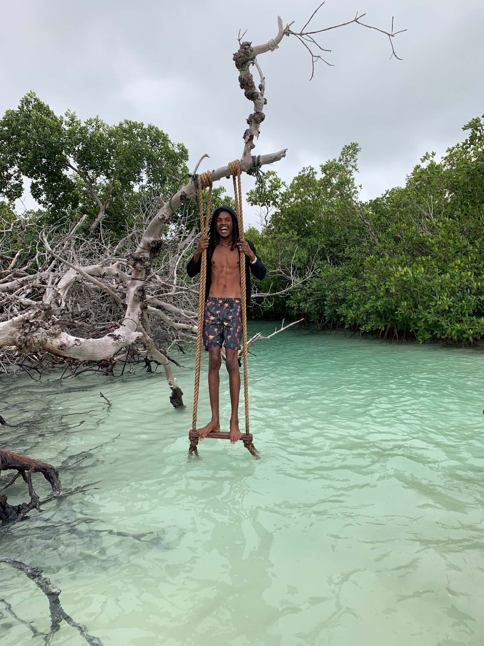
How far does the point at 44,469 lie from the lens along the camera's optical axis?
3.50 meters

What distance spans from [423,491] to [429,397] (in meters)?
3.40

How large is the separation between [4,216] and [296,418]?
12.0 m

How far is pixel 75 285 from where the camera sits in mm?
8914

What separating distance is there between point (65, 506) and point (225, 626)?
1.78 metres

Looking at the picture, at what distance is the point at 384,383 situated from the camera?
761 centimetres

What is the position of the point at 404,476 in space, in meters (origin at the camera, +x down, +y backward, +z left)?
(1.34, -3.75, -1.42)

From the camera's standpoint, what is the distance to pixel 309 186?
60.3 feet

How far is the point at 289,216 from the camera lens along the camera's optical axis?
17.3 m

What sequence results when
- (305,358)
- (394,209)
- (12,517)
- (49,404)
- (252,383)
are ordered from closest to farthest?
(12,517)
(49,404)
(252,383)
(305,358)
(394,209)

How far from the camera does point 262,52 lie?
141 inches

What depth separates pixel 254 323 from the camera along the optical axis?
2189cm

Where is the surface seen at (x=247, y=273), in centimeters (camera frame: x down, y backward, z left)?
(-47, -402, -5)

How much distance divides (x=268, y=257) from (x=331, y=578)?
14.0 meters

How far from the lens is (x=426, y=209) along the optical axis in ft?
42.9

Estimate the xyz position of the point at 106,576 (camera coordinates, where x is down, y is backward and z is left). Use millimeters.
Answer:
(1444, -2461, 776)

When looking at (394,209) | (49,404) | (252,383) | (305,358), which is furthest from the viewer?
(394,209)

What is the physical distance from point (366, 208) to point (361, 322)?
456cm

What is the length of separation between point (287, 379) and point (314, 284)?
7.66 meters

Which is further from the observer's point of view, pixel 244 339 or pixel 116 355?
pixel 116 355

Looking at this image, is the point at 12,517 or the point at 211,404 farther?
the point at 211,404

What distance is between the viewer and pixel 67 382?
8078 mm

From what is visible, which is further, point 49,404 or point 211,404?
point 49,404
